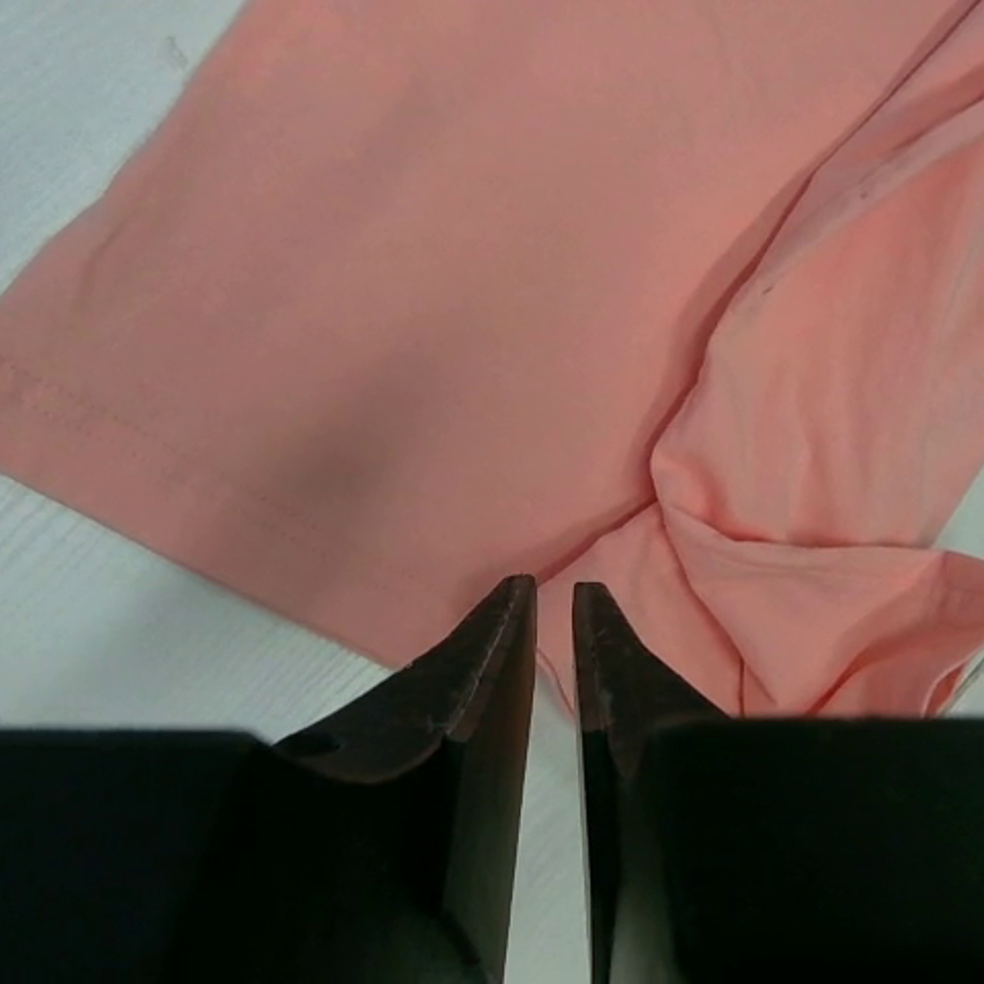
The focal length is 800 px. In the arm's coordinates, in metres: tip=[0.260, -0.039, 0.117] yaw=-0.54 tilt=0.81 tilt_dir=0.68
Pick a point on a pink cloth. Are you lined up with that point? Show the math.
Pink cloth: pixel (671, 302)
Going straight down, the gripper lands at: (452, 519)
Offset right in the picture: about 0.068 m
Offset up in the picture: about 0.067 m
Picture right, in the arm's axes = (cos(yaw), sin(yaw)) = (cos(-0.54), sin(-0.54)) = (0.858, -0.514)
Picture up, in the arm's axes = (-sin(yaw), cos(yaw)) = (0.514, 0.858)
Move = offset right * picture right + offset up * picture up = 0.068 * (0.858, -0.514) + 0.067 * (0.514, 0.858) = (0.093, 0.023) m
Goal = tip + move = (0.260, -0.039) + (0.093, 0.023) = (0.353, -0.016) m
Distance to move = sqrt(0.093^2 + 0.023^2) = 0.096 m
Lined up (within 0.02 m)? 0.096 >= 0.02, so no
